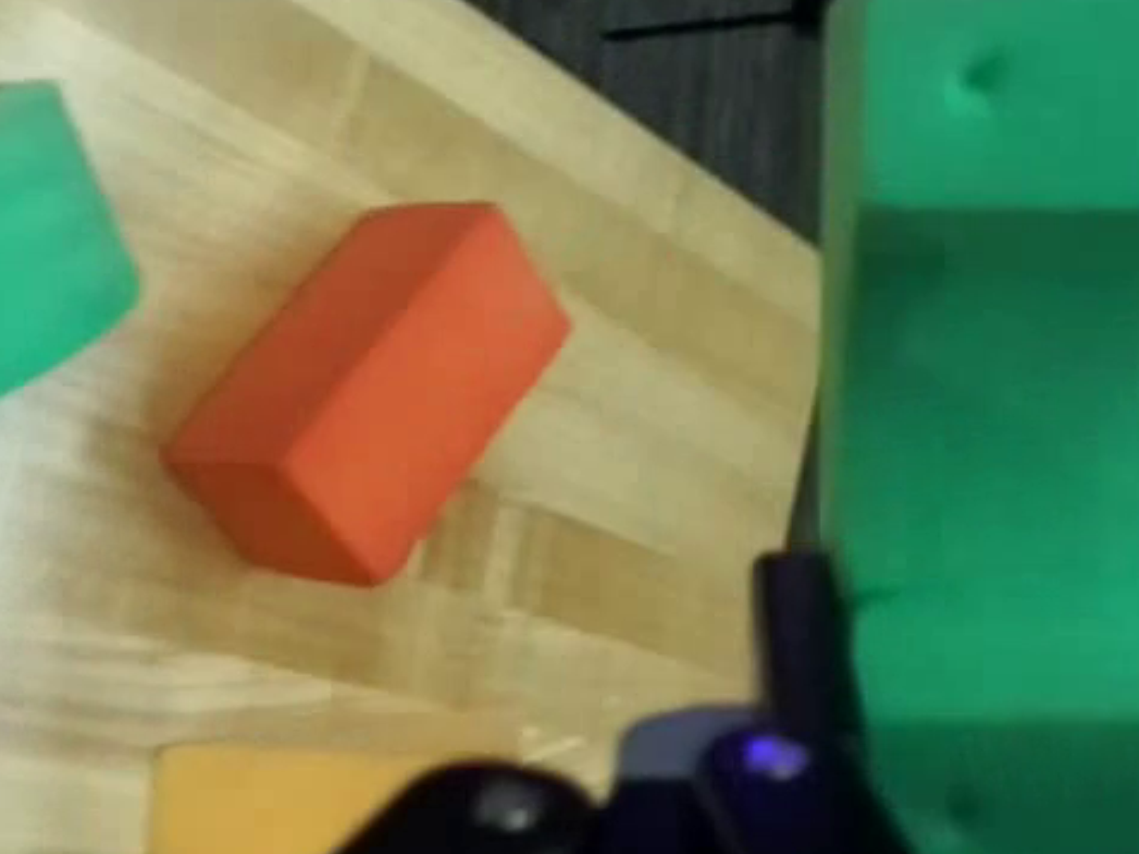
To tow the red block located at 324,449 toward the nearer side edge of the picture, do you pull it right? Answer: no
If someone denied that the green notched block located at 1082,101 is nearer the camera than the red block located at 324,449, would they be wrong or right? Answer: wrong
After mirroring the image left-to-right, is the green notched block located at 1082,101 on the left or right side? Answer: left
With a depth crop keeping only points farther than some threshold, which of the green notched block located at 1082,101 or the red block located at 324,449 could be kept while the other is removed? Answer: the red block
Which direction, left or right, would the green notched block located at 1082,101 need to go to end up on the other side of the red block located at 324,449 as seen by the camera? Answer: left
